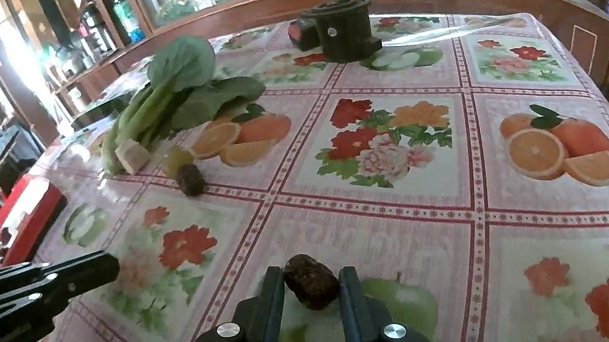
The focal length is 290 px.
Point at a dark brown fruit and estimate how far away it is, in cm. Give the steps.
Position in the image: (312, 281)
Edge pixels: (291, 257), (330, 304)
Apparent span = √((330 - 291)² + (304 - 257)²) = 61 px
Actual span ≈ 2.6 cm
Depth = focal length · actual span / apparent span = 290 · 2.6 / 61 = 12.4 cm
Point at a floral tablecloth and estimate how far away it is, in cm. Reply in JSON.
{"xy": [404, 216], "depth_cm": 14.5}
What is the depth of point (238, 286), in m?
0.144
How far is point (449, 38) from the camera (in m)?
0.256
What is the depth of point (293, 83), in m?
0.272
